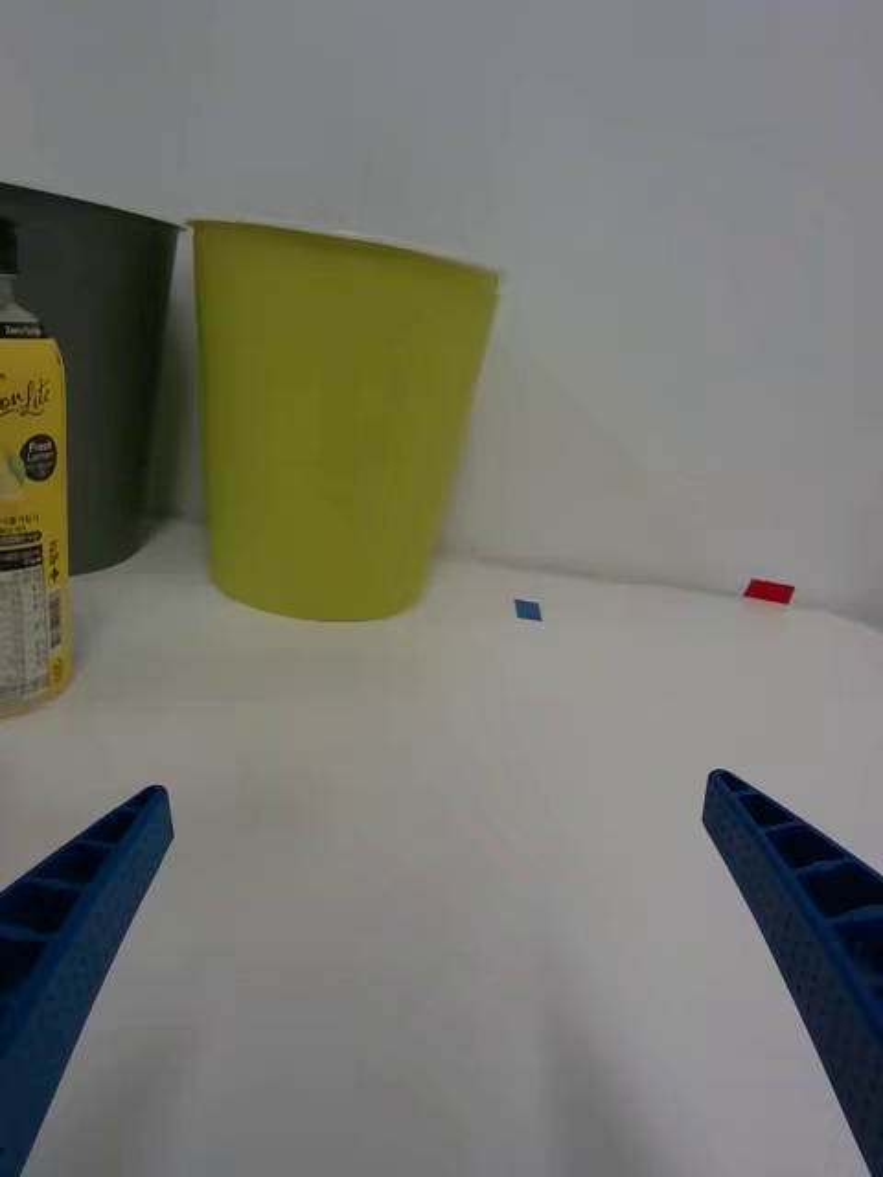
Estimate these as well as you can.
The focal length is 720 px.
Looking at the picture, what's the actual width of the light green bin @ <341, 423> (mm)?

171 mm

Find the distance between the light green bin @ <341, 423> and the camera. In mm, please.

417 mm

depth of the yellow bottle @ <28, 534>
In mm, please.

300 mm

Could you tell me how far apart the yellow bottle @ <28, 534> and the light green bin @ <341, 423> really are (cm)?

18.0 cm

